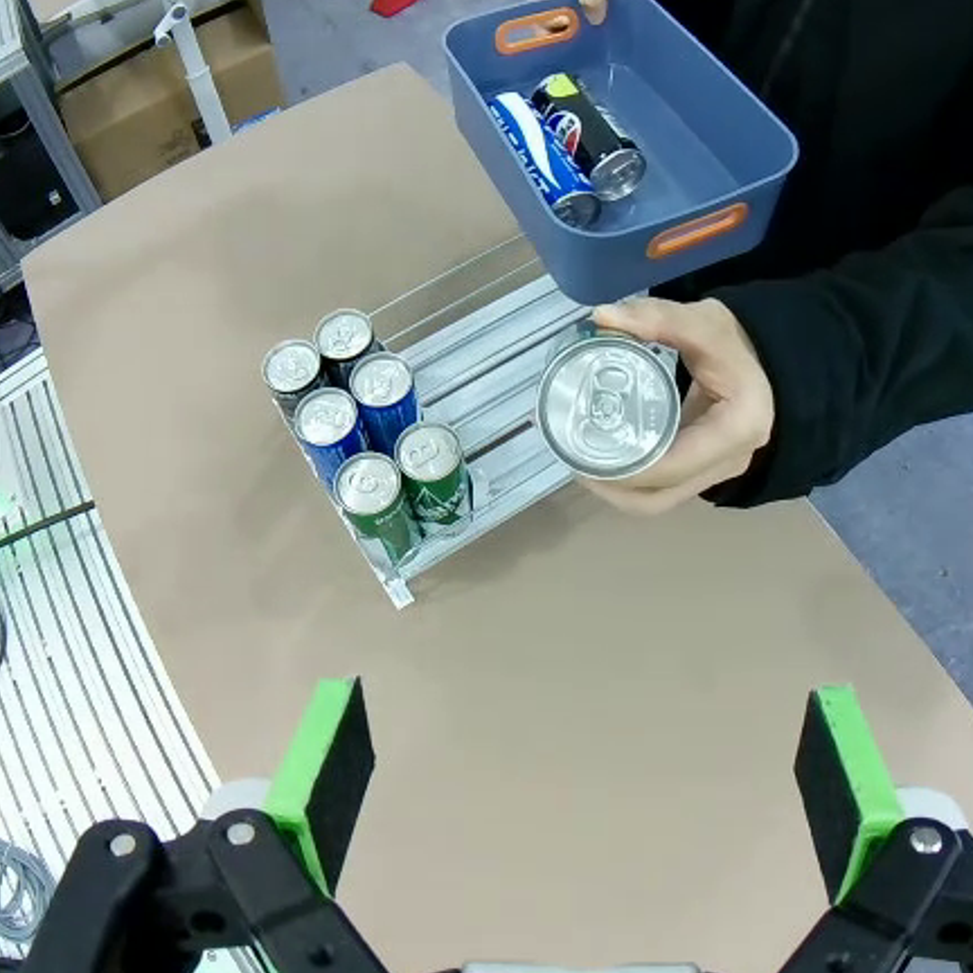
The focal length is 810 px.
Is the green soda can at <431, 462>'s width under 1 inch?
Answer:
nope
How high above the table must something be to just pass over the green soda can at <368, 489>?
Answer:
5.6 inches
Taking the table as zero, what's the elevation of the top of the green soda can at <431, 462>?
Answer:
5.5 inches
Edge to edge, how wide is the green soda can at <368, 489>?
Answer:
1.8 inches
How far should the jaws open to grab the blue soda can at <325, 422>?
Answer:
2.1 inches
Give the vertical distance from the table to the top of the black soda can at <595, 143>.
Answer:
11.0 inches
